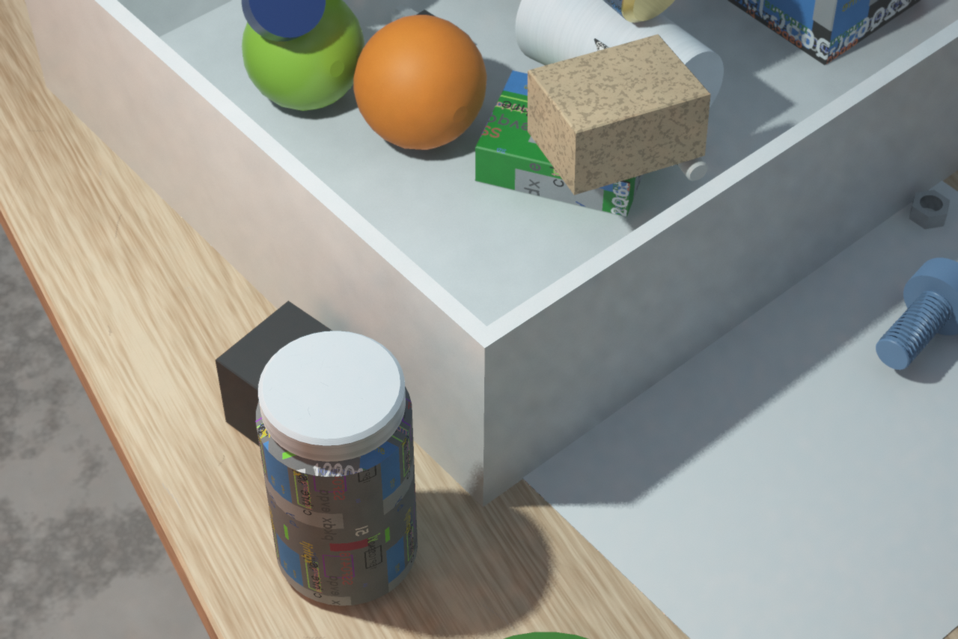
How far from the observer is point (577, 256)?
37.26 inches

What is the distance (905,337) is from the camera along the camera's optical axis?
876 millimetres

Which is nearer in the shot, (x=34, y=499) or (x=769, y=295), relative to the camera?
(x=769, y=295)

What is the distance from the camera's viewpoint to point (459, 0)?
42.89 inches

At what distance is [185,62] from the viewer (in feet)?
2.863

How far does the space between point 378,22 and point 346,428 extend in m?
0.428

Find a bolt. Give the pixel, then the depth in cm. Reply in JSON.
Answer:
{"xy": [923, 313], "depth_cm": 88.6}

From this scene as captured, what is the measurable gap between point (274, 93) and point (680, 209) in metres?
0.288

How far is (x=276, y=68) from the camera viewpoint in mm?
975

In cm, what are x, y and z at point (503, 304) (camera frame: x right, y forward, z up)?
(1.3, 92.3, 0.8)

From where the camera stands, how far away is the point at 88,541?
162.3 cm

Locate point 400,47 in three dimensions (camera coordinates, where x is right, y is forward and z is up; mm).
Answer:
(-43, 949, 149)

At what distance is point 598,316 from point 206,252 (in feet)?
0.834

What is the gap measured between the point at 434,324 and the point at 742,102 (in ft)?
1.089

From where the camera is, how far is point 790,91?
3.395 feet

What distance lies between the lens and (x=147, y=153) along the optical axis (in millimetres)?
960

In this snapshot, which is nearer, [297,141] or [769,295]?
[769,295]

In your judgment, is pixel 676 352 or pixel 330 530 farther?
pixel 676 352

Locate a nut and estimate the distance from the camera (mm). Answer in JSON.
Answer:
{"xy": [930, 203], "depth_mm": 971}
